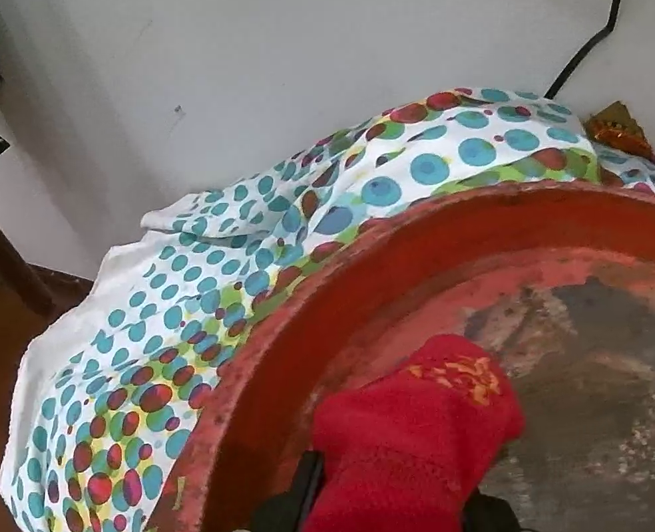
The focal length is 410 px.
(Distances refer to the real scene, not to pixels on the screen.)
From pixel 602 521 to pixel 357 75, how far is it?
401 millimetres

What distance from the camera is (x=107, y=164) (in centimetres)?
65.5

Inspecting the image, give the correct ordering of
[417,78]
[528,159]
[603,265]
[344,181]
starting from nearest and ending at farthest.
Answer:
[603,265] < [528,159] < [344,181] < [417,78]

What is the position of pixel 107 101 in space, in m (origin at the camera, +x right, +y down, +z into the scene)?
(-0.345, -0.274, 0.540)

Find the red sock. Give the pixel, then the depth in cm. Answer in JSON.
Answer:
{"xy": [407, 480], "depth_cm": 7.7}

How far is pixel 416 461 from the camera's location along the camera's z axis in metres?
0.082

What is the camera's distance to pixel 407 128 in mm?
278

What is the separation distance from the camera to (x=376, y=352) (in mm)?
169

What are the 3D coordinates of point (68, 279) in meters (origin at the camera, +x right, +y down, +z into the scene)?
(-0.875, -0.003, 1.187)

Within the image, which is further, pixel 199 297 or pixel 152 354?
pixel 199 297

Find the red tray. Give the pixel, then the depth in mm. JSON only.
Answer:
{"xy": [520, 207], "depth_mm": 184}

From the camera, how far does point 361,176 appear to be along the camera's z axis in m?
0.265

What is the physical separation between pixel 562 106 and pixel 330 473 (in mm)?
336

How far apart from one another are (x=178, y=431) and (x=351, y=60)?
0.357 m

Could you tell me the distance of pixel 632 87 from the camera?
251 mm

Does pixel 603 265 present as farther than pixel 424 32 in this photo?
No

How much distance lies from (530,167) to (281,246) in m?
0.218

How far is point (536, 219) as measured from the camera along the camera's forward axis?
18.7 cm

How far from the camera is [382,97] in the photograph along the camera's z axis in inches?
15.01
